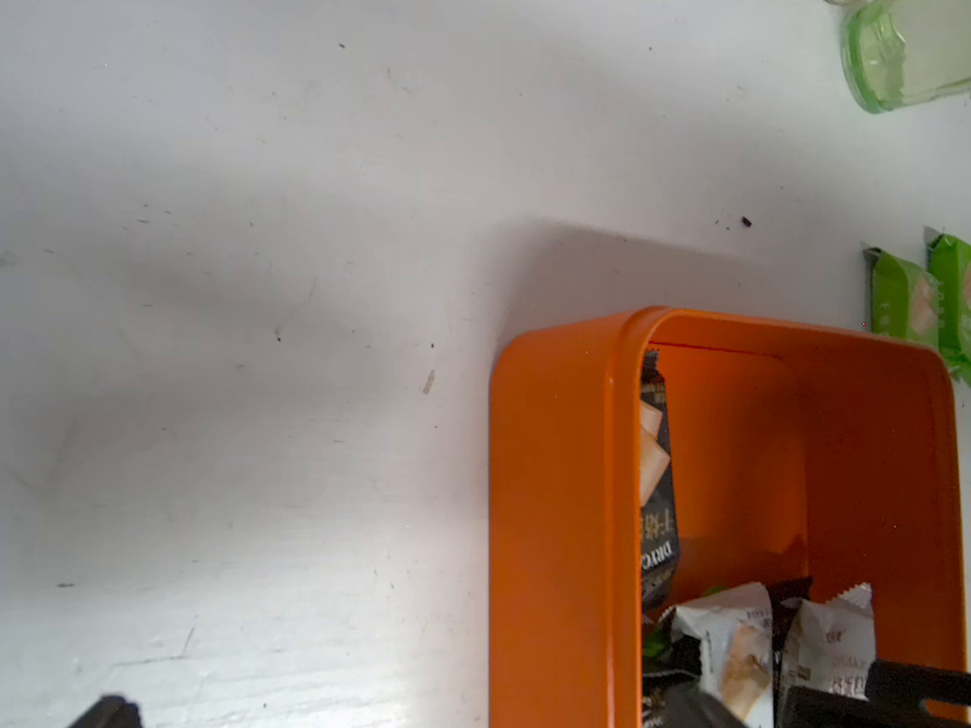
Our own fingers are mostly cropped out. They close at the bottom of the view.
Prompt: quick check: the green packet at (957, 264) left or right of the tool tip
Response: Should be right.

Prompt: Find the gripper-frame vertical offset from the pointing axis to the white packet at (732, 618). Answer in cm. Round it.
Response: Shift 7 centimetres down.

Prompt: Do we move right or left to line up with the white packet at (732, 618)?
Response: Going by the photo, right.

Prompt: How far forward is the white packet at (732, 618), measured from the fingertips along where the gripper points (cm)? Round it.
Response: Roughly 8 centimetres.

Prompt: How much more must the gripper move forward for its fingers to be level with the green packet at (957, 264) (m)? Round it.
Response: Roughly 0.27 metres ahead of the tips.

